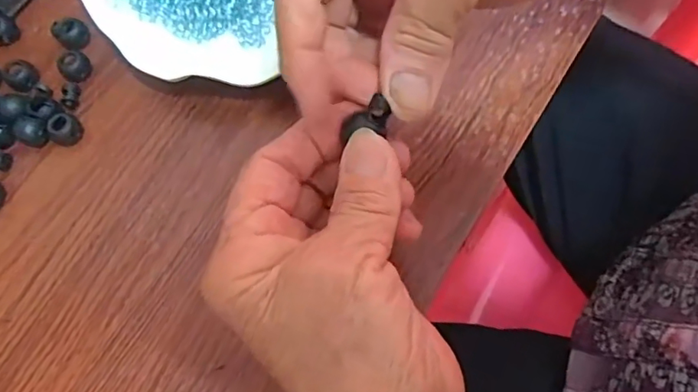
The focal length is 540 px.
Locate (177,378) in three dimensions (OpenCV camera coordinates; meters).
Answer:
(-0.075, 0.080, 0.237)

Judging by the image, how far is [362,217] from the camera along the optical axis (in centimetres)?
16.8

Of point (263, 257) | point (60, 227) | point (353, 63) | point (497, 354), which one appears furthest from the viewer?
point (497, 354)

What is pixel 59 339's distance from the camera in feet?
0.798

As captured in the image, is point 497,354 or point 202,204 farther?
point 497,354

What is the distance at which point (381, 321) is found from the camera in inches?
5.78

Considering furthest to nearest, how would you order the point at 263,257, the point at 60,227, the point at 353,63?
the point at 60,227 → the point at 353,63 → the point at 263,257

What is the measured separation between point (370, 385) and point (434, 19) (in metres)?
0.113

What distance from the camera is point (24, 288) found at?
0.832 ft

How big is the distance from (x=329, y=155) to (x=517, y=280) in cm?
33.1

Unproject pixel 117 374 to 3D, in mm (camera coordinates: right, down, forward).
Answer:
(-102, 78, 237)

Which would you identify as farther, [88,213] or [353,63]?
[88,213]

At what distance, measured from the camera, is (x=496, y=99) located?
0.277 m

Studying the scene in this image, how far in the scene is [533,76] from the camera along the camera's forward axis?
28.0 centimetres

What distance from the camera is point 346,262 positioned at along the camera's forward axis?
152 mm

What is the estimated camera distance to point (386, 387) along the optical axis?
0.466 ft

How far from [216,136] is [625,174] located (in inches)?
11.43

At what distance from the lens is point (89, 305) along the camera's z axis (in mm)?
249

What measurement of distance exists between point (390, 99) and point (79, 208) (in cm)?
17.5

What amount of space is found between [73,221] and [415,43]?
19.0 cm

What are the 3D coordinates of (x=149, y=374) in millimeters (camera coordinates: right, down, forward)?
(-88, 78, 237)

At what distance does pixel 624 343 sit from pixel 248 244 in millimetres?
237

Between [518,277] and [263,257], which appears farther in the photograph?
[518,277]
